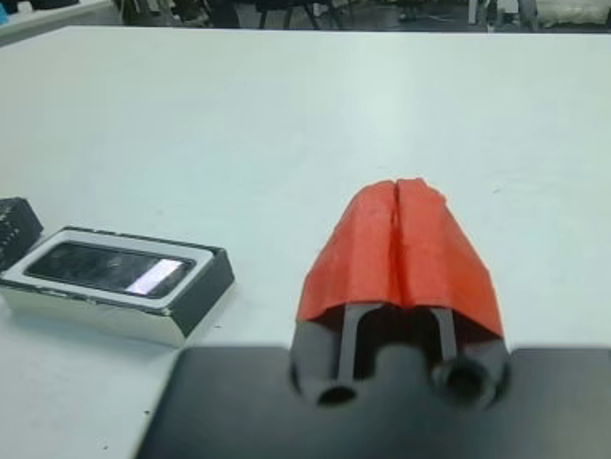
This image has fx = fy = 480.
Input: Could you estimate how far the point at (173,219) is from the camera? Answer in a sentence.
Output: The estimated depth of the point at (173,219) from the camera is 13.1 inches.
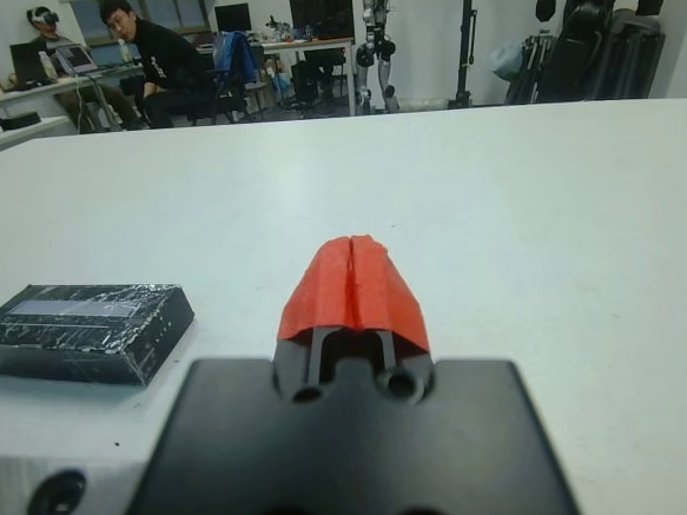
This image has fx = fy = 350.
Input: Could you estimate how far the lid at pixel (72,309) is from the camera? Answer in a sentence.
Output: The estimated depth of the lid at pixel (72,309) from the camera is 8.1 inches.
